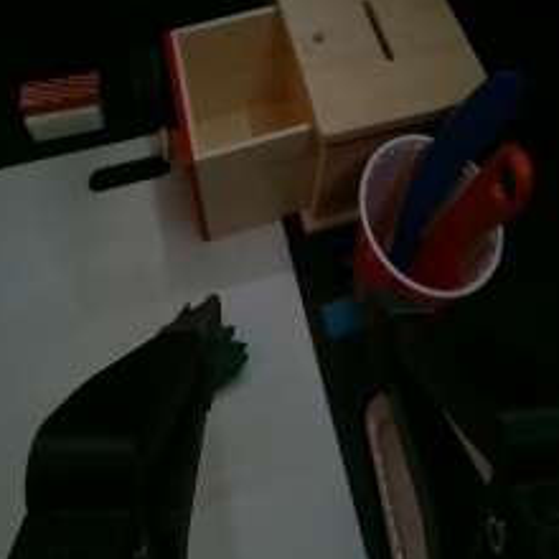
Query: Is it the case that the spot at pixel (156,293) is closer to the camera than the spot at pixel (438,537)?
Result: no
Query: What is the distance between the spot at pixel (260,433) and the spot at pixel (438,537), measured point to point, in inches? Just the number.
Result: 8.5
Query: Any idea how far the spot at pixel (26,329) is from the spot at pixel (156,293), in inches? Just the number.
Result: 4.1
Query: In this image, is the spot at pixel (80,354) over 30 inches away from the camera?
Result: no
